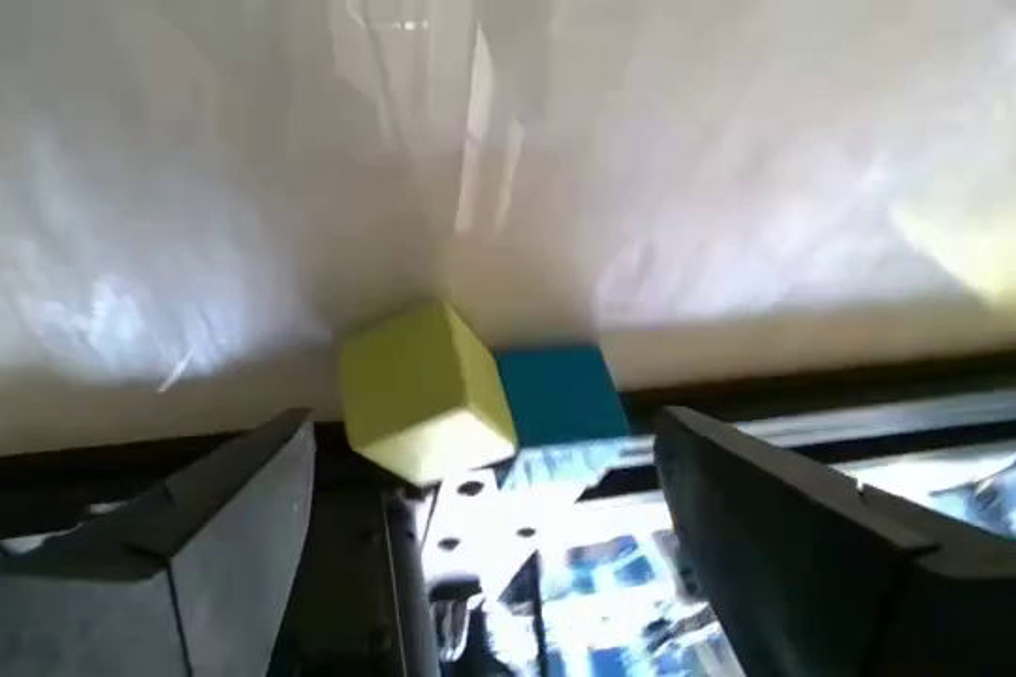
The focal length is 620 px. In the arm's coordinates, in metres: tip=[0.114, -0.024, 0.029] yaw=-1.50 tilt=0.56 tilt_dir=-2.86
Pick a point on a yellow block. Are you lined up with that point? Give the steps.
Yellow block: pixel (422, 392)
Spot straight below the gripper: (442, 272)
Error right in the picture ≈ -0.007 m
Error up in the picture ≈ -0.015 m
Picture right, in the arm's axes = (cos(yaw), sin(yaw)) = (cos(-1.50), sin(-1.50)) = (0.071, -0.997)
Picture up, in the arm's axes = (-sin(yaw), cos(yaw)) = (0.997, 0.071)
Move = error right × picture right + error up × picture up = -0.007 × (0.071, -0.997) + (-0.015) × (0.997, 0.071) = (-0.015, 0.006) m
Target = tip + move = (0.114, -0.024) + (-0.015, 0.006) = (0.099, -0.018) m
Distance to move = √((-0.015)² + 0.006²) = 0.016 m
Lined up (within 0.02 m)? 0.016 < 0.02, so yes
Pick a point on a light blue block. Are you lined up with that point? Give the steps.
Light blue block: pixel (559, 397)
Spot straight below the gripper: (442, 272)
Error right in the picture ≈ 0.031 m
Error up in the picture ≈ -0.036 m
Picture right, in the arm's axes = (cos(yaw), sin(yaw)) = (cos(-1.50), sin(-1.50)) = (0.071, -0.997)
Picture up, in the arm's axes = (-sin(yaw), cos(yaw)) = (0.997, 0.071)
Move = error right × picture right + error up × picture up = 0.031 × (0.071, -0.997) + (-0.036) × (0.997, 0.071) = (-0.034, -0.033) m
Target = tip + move = (0.114, -0.024) + (-0.034, -0.033) = (0.080, -0.057) m
Distance to move = √((-0.034)² + (-0.033)²) = 0.047 m
Lined up (within 0.02 m)? 0.047 ≥ 0.02, so no
